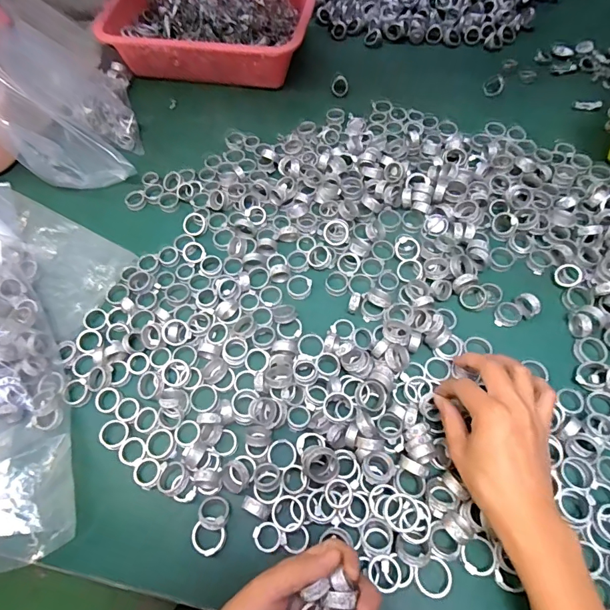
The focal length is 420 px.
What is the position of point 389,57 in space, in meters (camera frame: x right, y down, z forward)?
(0.131, -0.388, 0.664)

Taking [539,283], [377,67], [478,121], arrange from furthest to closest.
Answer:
[377,67] > [478,121] > [539,283]

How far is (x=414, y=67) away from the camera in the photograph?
2.139 ft

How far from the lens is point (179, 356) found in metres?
0.436

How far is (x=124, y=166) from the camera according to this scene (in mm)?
512

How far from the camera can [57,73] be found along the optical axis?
1.741 ft

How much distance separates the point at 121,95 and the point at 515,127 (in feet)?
1.818

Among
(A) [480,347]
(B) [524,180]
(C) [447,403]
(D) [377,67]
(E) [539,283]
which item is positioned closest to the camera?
(C) [447,403]

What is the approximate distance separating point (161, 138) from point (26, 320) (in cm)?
31.4

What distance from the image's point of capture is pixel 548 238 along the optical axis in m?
0.487

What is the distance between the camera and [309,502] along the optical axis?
0.357 m

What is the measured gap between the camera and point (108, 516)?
1.203ft

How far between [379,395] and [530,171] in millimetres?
341

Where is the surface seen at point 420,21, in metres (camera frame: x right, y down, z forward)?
(0.182, -0.452, 0.679)

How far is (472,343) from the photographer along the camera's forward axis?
43.2 centimetres

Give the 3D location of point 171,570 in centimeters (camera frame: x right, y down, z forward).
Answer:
(-11.1, 22.0, 34.8)

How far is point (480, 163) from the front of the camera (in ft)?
1.697

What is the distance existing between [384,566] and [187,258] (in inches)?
14.05

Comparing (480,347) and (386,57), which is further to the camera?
(386,57)

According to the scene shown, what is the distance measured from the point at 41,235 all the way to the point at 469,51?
2.222 ft

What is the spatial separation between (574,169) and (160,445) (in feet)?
1.875

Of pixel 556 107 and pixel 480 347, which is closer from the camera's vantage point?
pixel 480 347
